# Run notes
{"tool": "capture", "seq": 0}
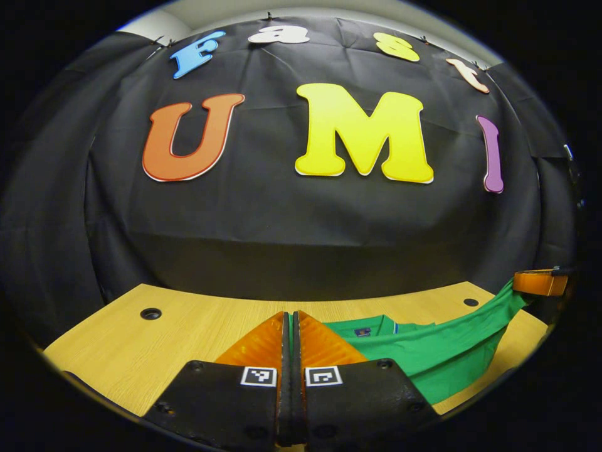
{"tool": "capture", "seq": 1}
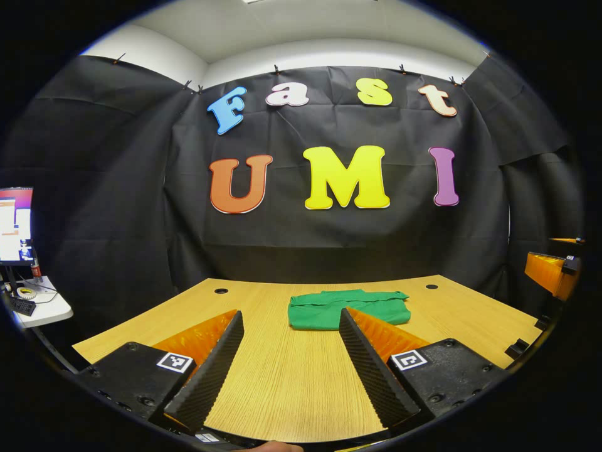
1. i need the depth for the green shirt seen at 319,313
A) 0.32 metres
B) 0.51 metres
B) 0.51 metres
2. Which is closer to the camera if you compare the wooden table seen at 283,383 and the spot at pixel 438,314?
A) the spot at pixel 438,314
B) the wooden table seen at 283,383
B) the wooden table seen at 283,383
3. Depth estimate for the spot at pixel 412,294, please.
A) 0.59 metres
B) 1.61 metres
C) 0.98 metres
A) 0.59 metres
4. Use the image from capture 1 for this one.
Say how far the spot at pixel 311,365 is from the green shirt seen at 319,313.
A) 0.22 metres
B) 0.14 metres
A) 0.22 metres
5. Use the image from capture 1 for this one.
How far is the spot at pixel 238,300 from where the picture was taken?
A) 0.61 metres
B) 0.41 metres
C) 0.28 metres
A) 0.61 metres
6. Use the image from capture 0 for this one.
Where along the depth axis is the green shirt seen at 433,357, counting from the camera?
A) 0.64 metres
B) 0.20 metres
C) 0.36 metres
B) 0.20 metres
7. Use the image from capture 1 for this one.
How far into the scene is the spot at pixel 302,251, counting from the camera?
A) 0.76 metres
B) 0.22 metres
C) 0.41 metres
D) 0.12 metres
A) 0.76 metres
